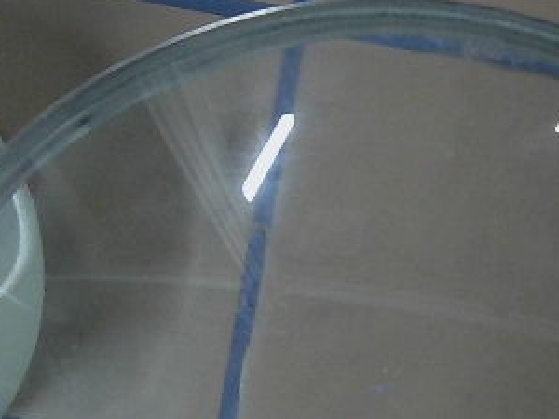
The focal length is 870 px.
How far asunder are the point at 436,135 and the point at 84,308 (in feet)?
0.630

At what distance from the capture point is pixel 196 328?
457mm

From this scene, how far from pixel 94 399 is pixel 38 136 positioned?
0.268 m

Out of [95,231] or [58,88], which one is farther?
[58,88]

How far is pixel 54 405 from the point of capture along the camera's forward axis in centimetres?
43.6

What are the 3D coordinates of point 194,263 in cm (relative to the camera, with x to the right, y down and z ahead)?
(-4.3, 2.8, 44.0)

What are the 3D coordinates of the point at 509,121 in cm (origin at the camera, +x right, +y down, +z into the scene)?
(11.1, -4.2, 42.3)

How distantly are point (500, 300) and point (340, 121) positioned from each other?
12.5cm

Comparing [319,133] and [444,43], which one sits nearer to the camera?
[444,43]

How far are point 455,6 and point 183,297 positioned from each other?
0.897ft

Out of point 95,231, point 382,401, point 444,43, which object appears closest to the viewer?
point 444,43

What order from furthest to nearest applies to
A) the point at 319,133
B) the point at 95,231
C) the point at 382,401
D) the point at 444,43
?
the point at 382,401 > the point at 319,133 > the point at 95,231 > the point at 444,43

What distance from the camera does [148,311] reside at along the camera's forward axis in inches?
17.42

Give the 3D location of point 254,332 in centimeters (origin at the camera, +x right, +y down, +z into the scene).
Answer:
(-1.4, 6.6, 46.5)

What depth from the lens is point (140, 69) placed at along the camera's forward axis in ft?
0.688

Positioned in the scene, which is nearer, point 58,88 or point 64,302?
point 64,302

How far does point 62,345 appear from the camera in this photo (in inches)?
16.73

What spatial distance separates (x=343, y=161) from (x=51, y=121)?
0.243 m

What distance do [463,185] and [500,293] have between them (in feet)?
0.198

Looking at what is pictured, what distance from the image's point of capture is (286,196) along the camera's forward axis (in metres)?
0.442

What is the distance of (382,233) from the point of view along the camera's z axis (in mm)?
450

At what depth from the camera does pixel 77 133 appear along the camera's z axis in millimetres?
213

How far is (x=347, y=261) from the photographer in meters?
0.455
